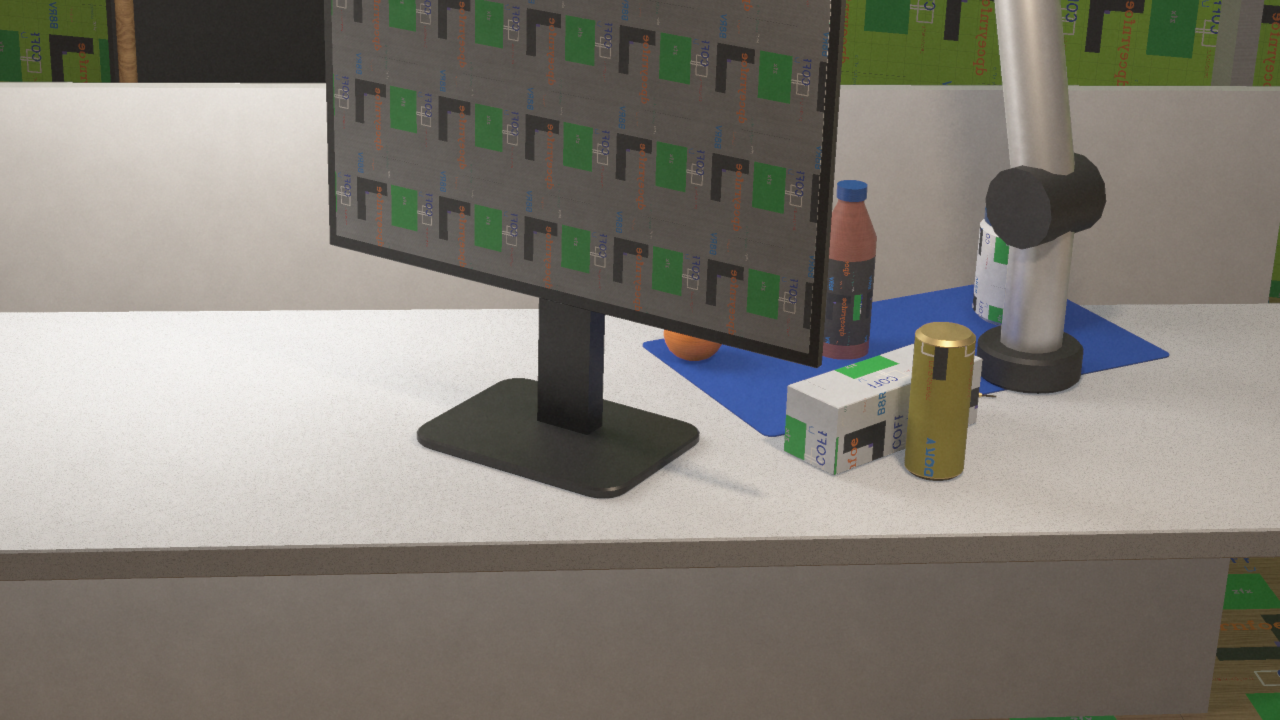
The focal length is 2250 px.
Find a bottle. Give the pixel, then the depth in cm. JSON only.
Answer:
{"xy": [850, 274], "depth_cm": 220.4}

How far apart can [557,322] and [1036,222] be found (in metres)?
0.467

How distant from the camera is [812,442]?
200.1 centimetres

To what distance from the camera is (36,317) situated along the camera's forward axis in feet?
7.489

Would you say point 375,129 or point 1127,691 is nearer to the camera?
point 375,129

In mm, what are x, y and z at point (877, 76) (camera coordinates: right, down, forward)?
(477, -570, 4513)

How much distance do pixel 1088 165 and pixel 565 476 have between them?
0.602m

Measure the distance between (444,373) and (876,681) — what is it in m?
1.004

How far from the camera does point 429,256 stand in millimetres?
2052

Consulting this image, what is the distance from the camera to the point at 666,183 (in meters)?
1.890

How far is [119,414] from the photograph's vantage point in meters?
2.069

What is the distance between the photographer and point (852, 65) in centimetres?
451.6

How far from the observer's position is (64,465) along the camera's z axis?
1966 mm

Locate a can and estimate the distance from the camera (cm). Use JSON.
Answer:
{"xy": [939, 400], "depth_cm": 195.6}

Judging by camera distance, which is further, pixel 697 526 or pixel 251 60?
pixel 251 60

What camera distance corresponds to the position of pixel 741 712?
116.06 inches

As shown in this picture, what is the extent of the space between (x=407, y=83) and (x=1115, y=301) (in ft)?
3.671

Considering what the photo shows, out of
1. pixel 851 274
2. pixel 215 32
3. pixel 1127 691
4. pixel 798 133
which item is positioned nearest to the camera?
pixel 798 133

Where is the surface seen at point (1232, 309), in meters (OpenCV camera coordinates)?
(0.635, -0.054, 2.407)
